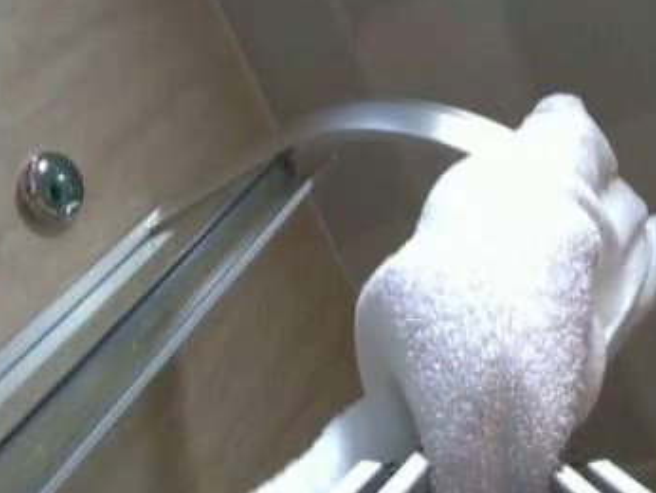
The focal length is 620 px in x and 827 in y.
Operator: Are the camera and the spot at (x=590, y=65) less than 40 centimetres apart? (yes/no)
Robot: No
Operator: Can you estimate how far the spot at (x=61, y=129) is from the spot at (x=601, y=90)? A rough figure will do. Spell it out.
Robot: Ninety-four centimetres
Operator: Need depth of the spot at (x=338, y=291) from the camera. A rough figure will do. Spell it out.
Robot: One hundred forty-nine centimetres
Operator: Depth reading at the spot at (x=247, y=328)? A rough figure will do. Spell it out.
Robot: One hundred thirty-one centimetres
